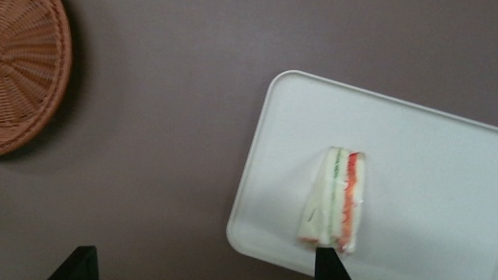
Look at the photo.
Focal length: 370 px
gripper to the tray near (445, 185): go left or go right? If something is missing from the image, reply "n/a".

right

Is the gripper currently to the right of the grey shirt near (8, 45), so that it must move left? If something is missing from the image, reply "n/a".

n/a

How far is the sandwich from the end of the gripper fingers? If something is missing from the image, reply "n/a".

322 mm

